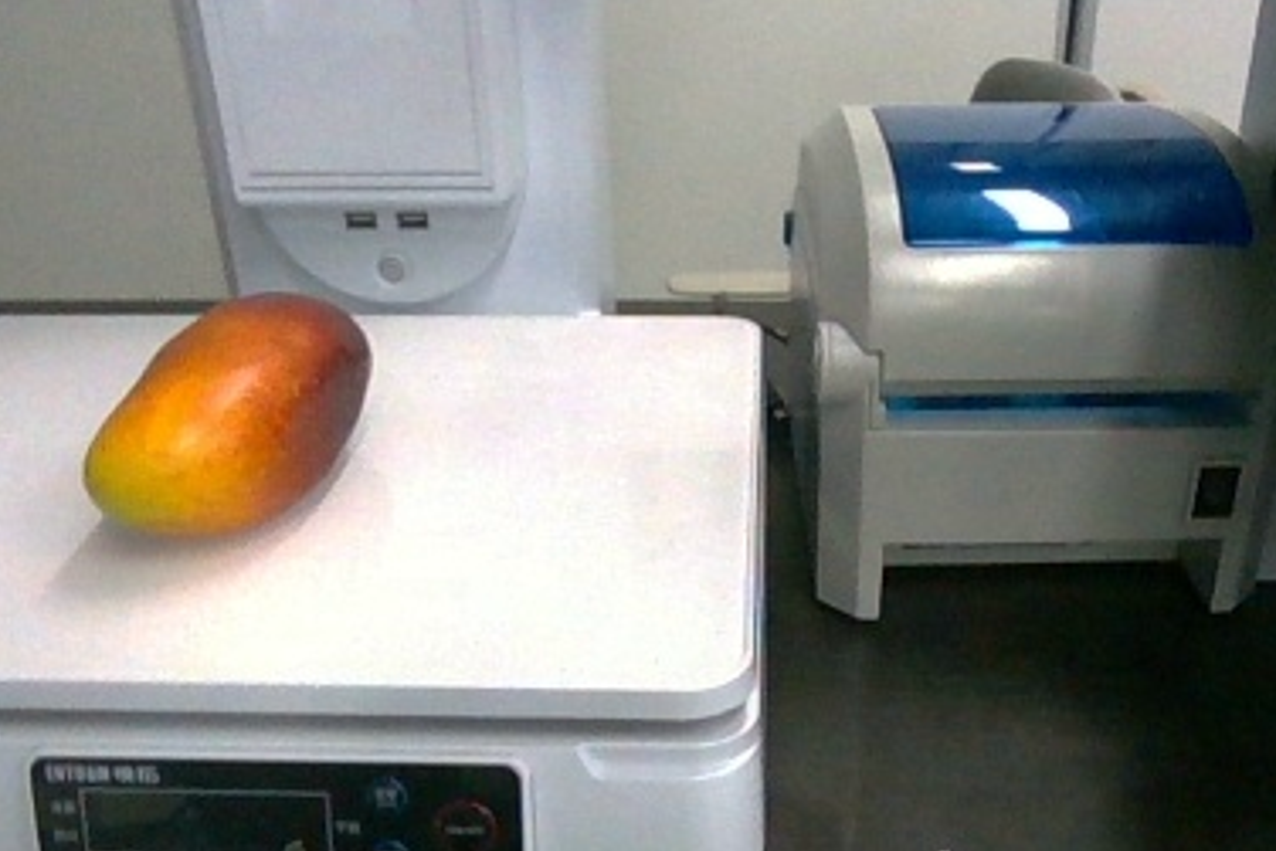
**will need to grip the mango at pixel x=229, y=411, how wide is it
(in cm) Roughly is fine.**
I'd say 6 cm.

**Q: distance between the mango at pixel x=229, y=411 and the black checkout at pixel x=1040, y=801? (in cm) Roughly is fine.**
The distance is about 28 cm.

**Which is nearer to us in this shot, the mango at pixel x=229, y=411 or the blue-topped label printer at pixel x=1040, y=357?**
That's the mango.

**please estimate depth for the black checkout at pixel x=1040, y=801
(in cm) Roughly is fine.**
It's roughly 45 cm from the lens.

